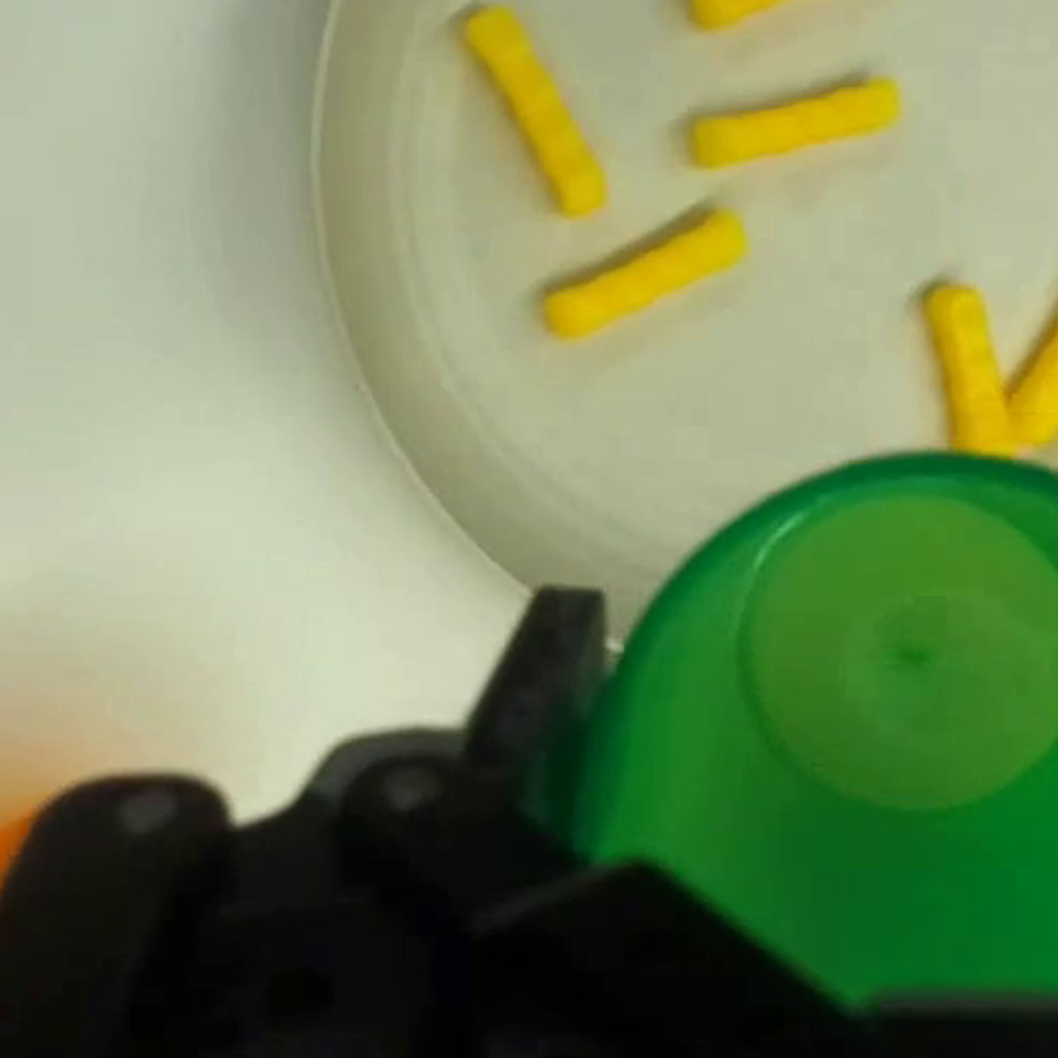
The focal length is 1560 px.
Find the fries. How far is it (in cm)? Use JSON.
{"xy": [797, 124], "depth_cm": 38.5}
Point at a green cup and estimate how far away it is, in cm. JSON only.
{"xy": [948, 782], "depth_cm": 14.0}
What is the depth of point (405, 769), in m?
0.120
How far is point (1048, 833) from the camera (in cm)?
13.6
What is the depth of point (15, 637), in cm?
37.9
